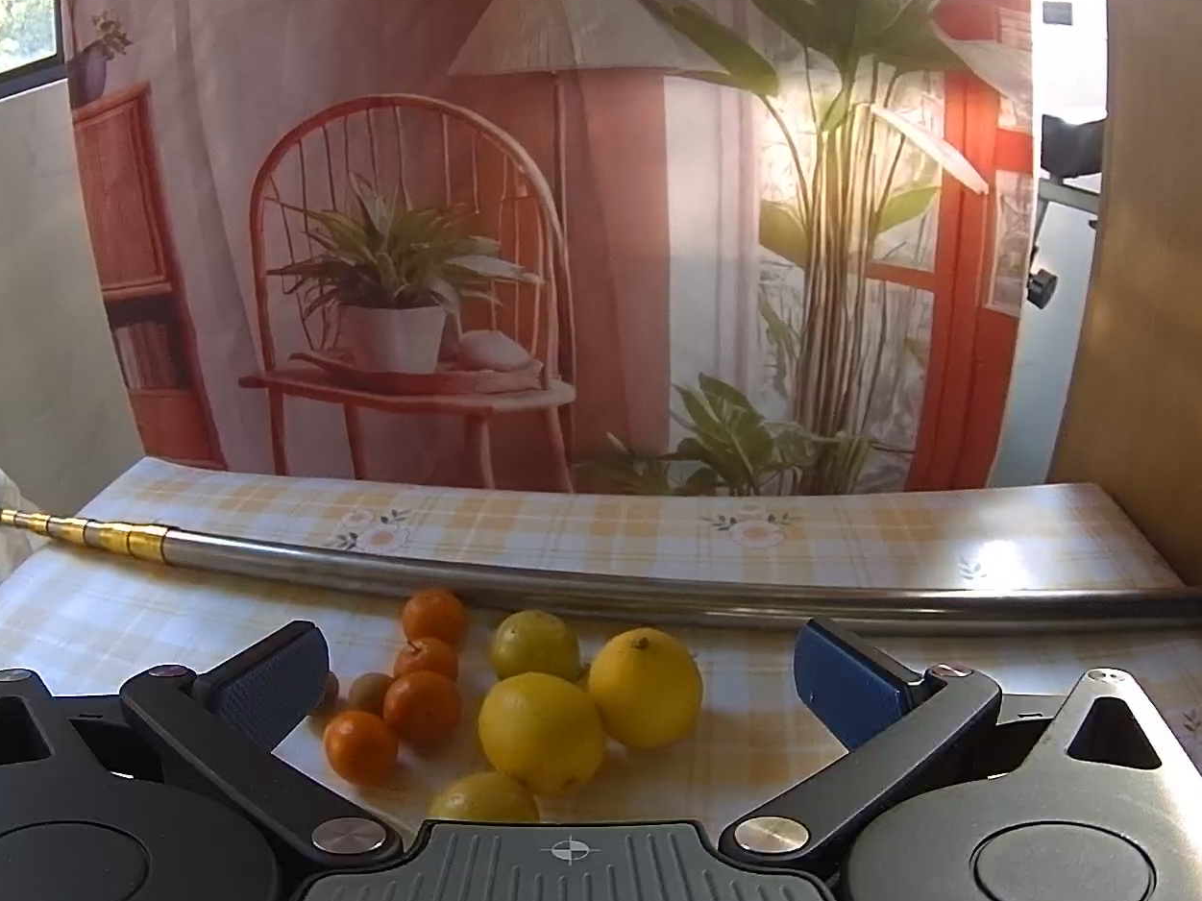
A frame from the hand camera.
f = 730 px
Set the gripper width for the large lemon at (645, 681): how wide is it?
a. 25mm
b. 99mm
c. 13mm
d. 50mm
Answer:
d
depth from camera for the large lemon at (645, 681)
a. 1181mm
b. 610mm
c. 315mm
Answer:
c
How far is the orange at (421, 707) from where the picture was taken?
a. 37mm
b. 336mm
c. 78mm
d. 162mm
Answer:
b
